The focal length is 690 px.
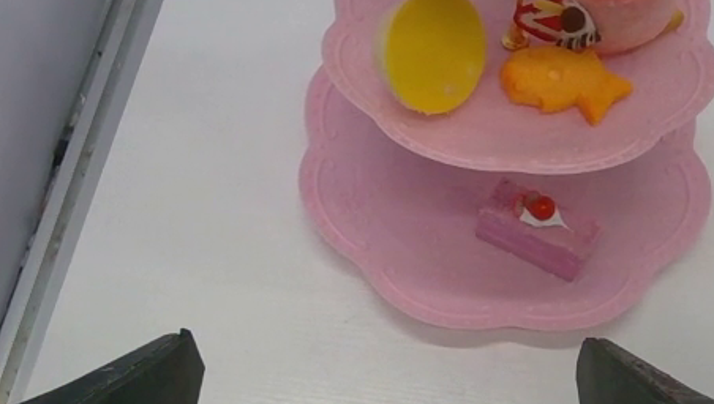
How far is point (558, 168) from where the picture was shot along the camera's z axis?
304mm

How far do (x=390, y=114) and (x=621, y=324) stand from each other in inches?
7.54

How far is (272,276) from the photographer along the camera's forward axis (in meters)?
0.425

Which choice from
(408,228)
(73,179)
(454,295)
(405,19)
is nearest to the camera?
(405,19)

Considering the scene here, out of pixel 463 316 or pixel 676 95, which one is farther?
pixel 463 316

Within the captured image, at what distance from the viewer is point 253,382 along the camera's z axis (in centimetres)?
39.2

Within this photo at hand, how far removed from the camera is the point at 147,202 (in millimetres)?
459

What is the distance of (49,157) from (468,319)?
33.1 cm

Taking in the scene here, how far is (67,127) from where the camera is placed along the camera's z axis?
21.25 inches

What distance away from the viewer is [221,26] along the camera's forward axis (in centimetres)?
53.0

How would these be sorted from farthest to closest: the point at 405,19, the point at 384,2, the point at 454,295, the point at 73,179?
the point at 73,179 > the point at 454,295 > the point at 384,2 > the point at 405,19

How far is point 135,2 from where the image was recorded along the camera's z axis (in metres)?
0.582

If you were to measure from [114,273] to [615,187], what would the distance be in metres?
0.319

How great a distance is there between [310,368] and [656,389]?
308 mm

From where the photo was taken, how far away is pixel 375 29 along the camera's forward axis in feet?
1.192

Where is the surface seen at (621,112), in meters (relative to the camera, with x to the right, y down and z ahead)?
(0.129, -0.043, 0.329)

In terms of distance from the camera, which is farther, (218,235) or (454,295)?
(218,235)

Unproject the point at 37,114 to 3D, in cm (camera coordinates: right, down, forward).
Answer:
(-22.4, -6.0, 50.9)

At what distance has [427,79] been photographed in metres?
0.325

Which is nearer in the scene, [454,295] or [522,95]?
[522,95]

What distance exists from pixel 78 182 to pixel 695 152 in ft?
1.388

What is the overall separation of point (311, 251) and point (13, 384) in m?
0.196

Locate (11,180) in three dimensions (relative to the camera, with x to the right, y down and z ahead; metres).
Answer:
(-0.232, -0.013, 0.485)
